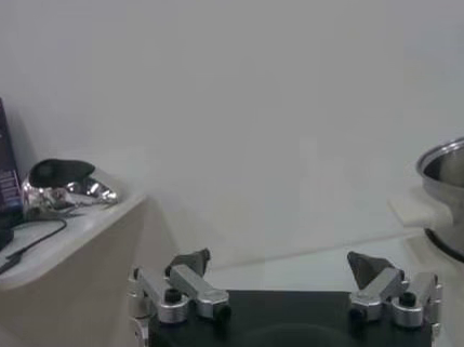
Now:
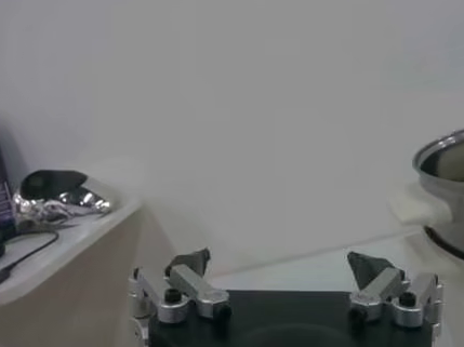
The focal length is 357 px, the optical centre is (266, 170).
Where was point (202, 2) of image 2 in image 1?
[215, 0]
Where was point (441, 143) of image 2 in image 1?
[445, 148]
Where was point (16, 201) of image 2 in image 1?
[25, 189]
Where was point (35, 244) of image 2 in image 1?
[43, 231]
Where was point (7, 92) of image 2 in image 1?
[18, 81]
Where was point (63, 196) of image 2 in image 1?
[70, 185]
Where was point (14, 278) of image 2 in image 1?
[25, 263]
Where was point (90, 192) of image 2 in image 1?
[97, 183]
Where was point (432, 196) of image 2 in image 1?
[434, 200]
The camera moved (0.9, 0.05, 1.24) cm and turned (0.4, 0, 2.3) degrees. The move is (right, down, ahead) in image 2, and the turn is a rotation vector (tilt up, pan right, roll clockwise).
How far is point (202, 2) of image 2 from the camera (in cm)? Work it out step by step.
Same point in image 1: (215, 0)
Lens distortion: small
Corrected for the turn = (215, 0) rotated by (-0.4, 0, -2.3) degrees = (208, 5)
Parallax in x = 208 - 202 = 6 px, too small to triangulate
Depth: about 65.0 cm
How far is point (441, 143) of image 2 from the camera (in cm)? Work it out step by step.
Same point in image 1: (445, 148)
Lens distortion: small
Corrected for the turn = (445, 148) rotated by (-0.4, 0, -2.3) degrees = (444, 143)
Parallax in x = 444 - 441 = 3 px, too small to triangulate
Depth: about 43.6 cm
